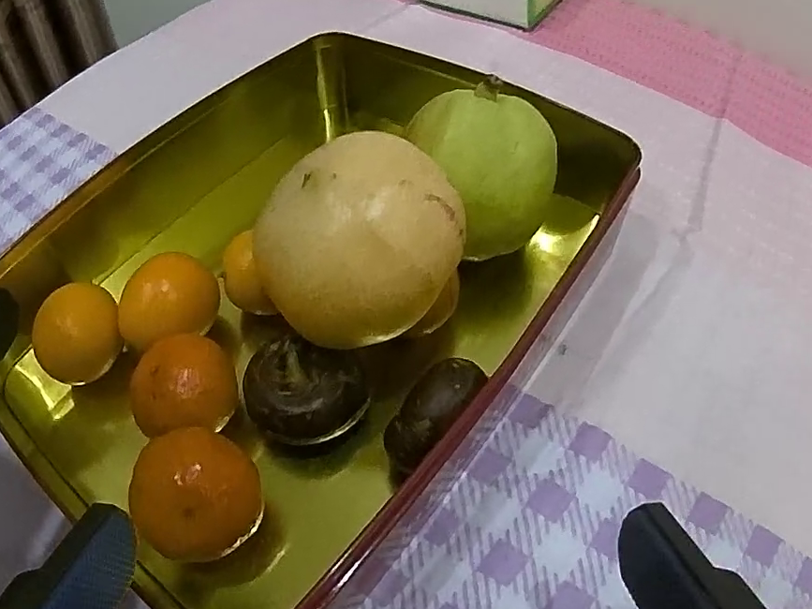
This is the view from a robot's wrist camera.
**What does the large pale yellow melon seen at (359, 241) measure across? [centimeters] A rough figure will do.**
Approximately 6 centimeters.

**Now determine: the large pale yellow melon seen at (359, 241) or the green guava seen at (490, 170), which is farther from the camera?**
The green guava.

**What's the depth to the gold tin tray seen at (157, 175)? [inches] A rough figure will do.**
I'd say 9 inches.

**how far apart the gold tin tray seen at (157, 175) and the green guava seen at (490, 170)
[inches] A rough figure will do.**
The distance is about 6 inches.

